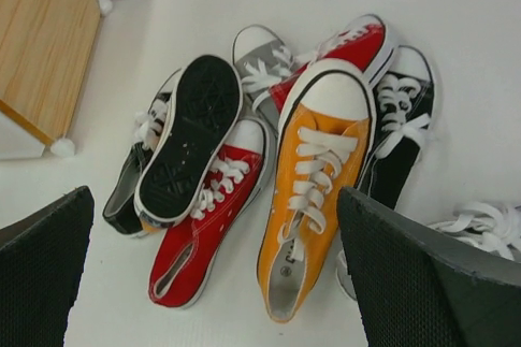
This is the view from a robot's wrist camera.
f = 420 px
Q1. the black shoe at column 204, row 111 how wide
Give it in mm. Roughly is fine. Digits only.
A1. 67

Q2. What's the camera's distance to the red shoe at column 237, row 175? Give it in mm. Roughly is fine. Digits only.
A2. 486

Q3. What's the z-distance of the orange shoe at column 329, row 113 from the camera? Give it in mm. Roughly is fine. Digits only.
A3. 371

